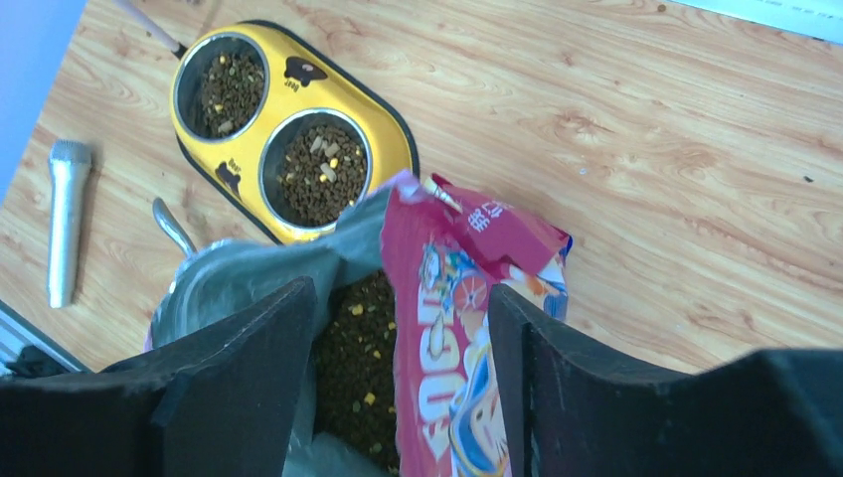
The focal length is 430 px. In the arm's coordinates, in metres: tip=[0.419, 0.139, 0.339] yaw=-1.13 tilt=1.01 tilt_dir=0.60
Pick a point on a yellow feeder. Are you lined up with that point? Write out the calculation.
Yellow feeder: at (314, 96)
Going straight down, the gripper lands at: (435, 286)
Gap right in the picture ≈ -0.183 m
Gap up in the picture ≈ 0.211 m
Picture right, in the arm's axes = (cos(yaw), sin(yaw)) = (cos(-1.13), sin(-1.13)) = (0.427, -0.904)
Picture up, in the arm's axes = (-sin(yaw), cos(yaw)) = (0.904, 0.427)
Move = gap right × picture right + gap up × picture up = -0.183 × (0.427, -0.904) + 0.211 × (0.904, 0.427) = (0.113, 0.256) m
Goal = tip + move = (0.419, 0.139) + (0.113, 0.256) = (0.532, 0.395) m
Distance to move = √(0.113² + 0.256²) = 0.280 m
Lined up (within 0.02 m)? 0.280 ≥ 0.02, so no
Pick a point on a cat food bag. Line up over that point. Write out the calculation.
Cat food bag: at (463, 243)
Going straight down, the gripper lands at: (435, 286)
Gap right in the picture ≈ 0.011 m
Gap up in the picture ≈ 0.023 m
Picture right, in the arm's axes = (cos(yaw), sin(yaw)) = (cos(-1.13), sin(-1.13)) = (0.427, -0.904)
Picture up, in the arm's axes = (-sin(yaw), cos(yaw)) = (0.904, 0.427)
Move = gap right × picture right + gap up × picture up = 0.011 × (0.427, -0.904) + 0.023 × (0.904, 0.427) = (0.025, 0.000) m
Goal = tip + move = (0.419, 0.139) + (0.025, 0.000) = (0.444, 0.139) m
Distance to move = √(0.025² + 0.000²) = 0.025 m
Lined up before the move (within 0.02 m)? 0.025 ≥ 0.02, so no
